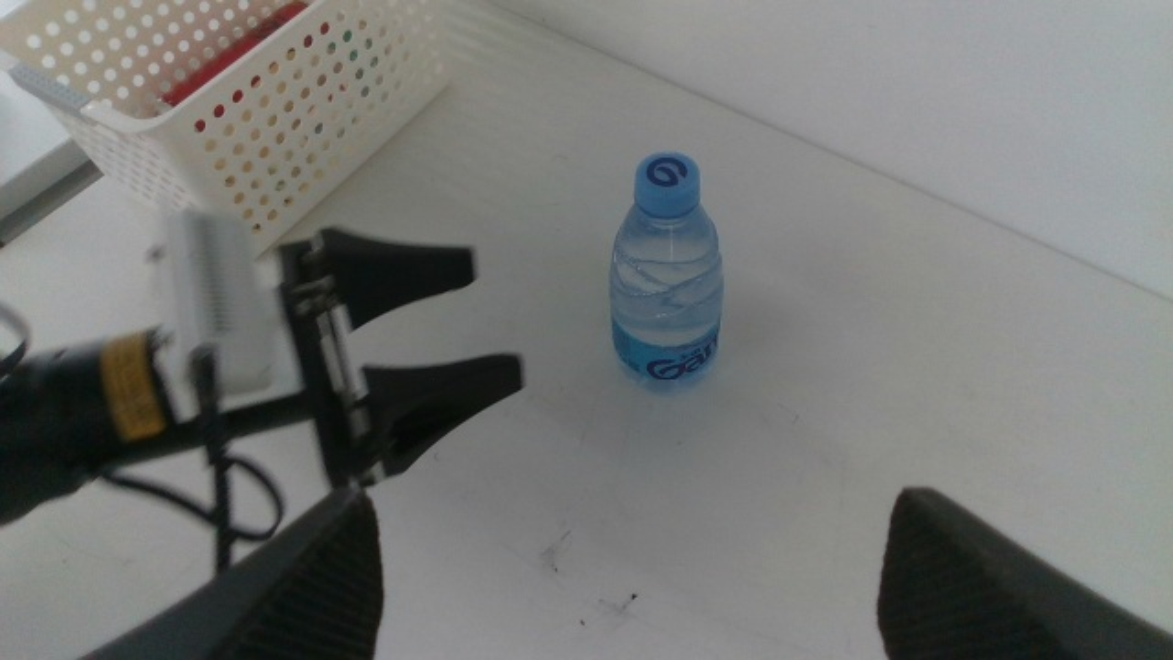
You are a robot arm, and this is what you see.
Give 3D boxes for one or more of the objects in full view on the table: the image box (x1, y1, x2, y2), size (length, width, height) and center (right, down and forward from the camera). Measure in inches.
- clear plastic water bottle: [610, 152, 724, 383], [2.3, 1.4, 6.7], [1.7, -0.7, 17.8] in

